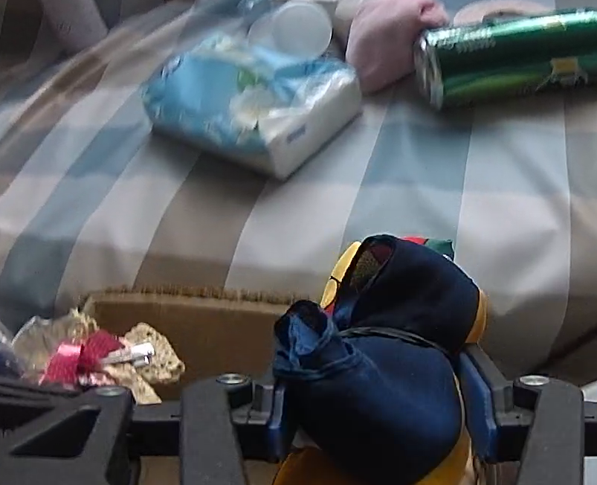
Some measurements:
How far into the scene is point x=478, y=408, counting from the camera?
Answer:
111mm.
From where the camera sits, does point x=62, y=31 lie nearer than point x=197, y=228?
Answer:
Nope.
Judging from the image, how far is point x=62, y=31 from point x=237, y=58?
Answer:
398mm.
